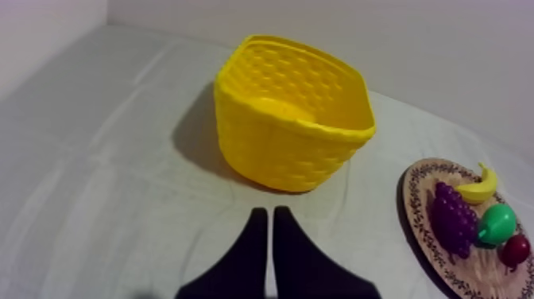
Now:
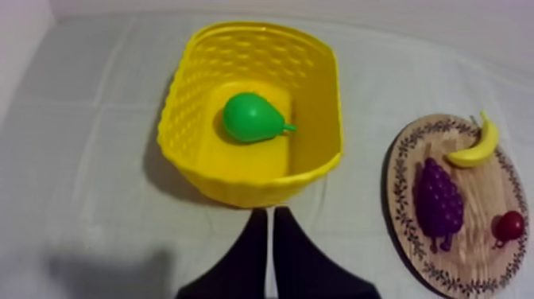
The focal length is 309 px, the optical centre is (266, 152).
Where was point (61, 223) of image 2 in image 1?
[68, 161]
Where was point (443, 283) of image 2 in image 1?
[465, 293]
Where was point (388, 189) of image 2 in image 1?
[405, 202]
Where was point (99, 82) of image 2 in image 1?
[141, 71]
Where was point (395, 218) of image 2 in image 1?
[413, 225]
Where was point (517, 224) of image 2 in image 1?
[523, 245]
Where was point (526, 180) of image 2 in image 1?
[525, 227]
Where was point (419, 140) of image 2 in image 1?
[428, 173]
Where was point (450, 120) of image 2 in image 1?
[454, 165]
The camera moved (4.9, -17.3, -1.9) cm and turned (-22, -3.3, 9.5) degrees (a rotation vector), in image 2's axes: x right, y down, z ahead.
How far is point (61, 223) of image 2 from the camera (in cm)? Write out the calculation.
Match in image 1: (68, 161)
Lens distortion: too large to triangulate
Depth by eye: about 34.4 cm
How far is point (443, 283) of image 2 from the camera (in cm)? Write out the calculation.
Match in image 1: (465, 293)
Lens distortion: too large to triangulate
Depth by eye: about 35.2 cm
